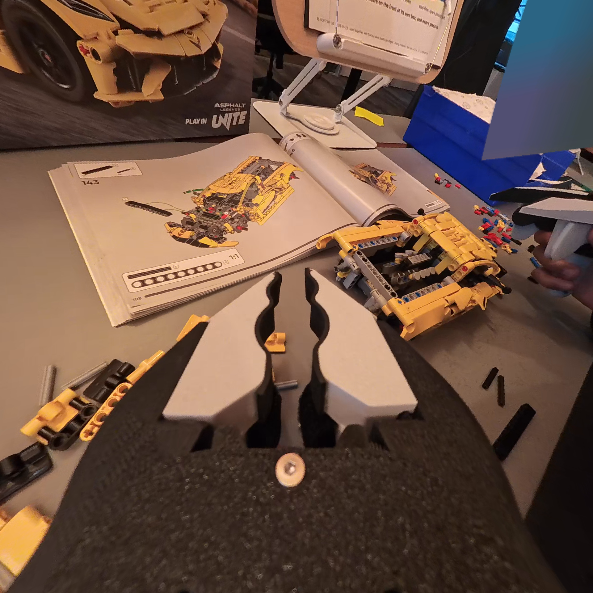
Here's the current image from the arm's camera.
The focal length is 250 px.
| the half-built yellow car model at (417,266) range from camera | 24.9 centimetres |
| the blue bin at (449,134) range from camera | 51.4 centimetres |
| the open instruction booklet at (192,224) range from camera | 24.4 centimetres |
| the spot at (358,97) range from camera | 48.5 centimetres |
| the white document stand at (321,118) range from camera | 49.5 centimetres |
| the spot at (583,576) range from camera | 14.1 centimetres |
